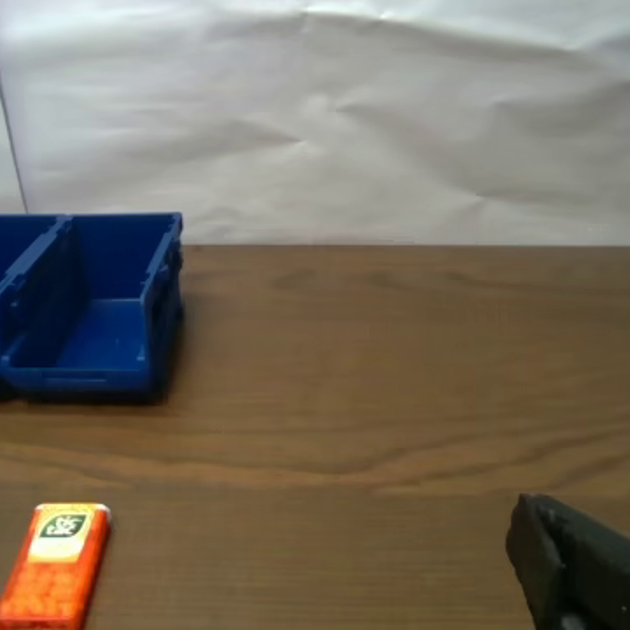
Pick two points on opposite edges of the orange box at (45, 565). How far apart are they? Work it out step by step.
Actual span ≈ 3.7 cm
Edge pixels: (19, 558), (93, 579)
Apparent span = √((93 − 19)² + (579 − 558)²) = 77 px
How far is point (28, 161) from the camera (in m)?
0.568
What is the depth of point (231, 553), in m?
0.287
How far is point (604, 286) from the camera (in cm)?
53.0
